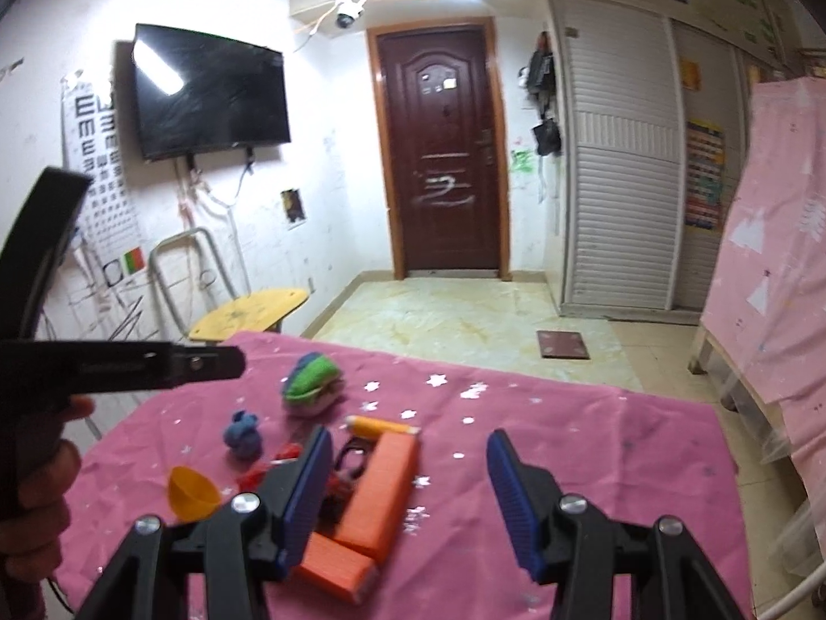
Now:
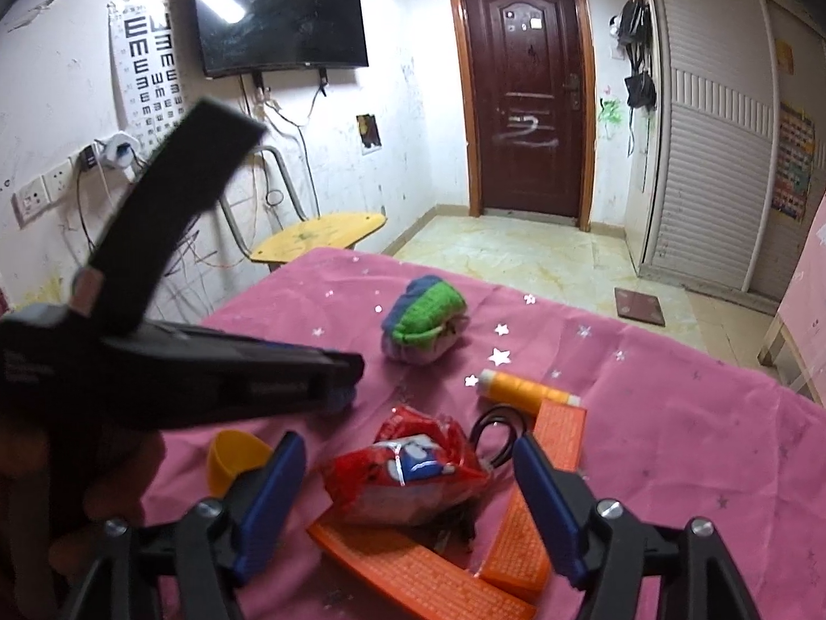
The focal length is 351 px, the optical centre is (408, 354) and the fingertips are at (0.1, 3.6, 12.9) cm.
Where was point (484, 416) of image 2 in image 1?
[345, 447]
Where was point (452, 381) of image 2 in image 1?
[331, 426]
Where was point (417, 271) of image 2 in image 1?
[311, 347]
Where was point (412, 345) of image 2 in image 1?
[299, 403]
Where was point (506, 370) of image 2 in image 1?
[367, 414]
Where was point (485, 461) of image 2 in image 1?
[343, 474]
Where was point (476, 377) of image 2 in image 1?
[346, 422]
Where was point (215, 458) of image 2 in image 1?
[176, 487]
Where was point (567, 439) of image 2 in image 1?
[395, 455]
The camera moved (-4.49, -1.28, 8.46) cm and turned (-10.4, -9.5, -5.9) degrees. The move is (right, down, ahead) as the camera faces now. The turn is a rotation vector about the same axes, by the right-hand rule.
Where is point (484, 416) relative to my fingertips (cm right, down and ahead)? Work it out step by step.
Same point in image 1: (345, 447)
Lens distortion: small
With the camera's turn undone = (345, 447) rotated by (10.4, 9.5, 5.9) degrees = (399, 377)
Disparity in x = 399 - 484 = -85 px
Pixels from centre = 399 - 408 = -9 px
Depth = (focal length * move right - pixels from centre * move ahead) / disparity = (351 * (-4.49) - (-9) * 8.46) / (-85) = (-1575.99 - (-76.14)) / (-85) = -1499.85 / (-85) = 17.6 cm
Right of the camera = (x - centre x) * depth / focal length = (484 - 408) * 17.6 / 351 = 3.8 cm
Down from the camera = (y - centre y) * depth / focal length = (416 - 354) * 17.6 / 351 = 3.1 cm
From the fingertips = (right, down, depth) - fingertips = (3.8, 3.1, 17.6) - (0.1, 3.6, 12.9) = (3.7, -0.5, 4.7) cm
If I closed now, would that point be between the fingertips? no
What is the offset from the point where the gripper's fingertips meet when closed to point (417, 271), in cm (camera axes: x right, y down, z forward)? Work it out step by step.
Same point in image 1: (311, 347)
Lens distortion: small
With the camera's turn undone = (311, 347) rotated by (10.4, 9.5, 5.9) degrees = (375, 277)
Disparity in x = 375 - 417 = -42 px
Pixels from centre = 375 - 408 = -33 px
Depth = (focal length * move right - pixels from centre * move ahead) / disparity = (351 * (-4.49) - (-33) * 8.46) / (-42) = (-1575.99 - (-279.18)) / (-42) = -1296.81 / (-42) = 30.9 cm
Right of the camera ≈ 0.8 cm
Down from the camera ≈ -7.5 cm
From the fingertips = (right, down, depth) - fingertips = (0.8, -7.5, 30.9) - (0.1, 3.6, 12.9) = (0.7, -11.1, 18.0) cm
If I closed now, would that point be between the fingertips? no
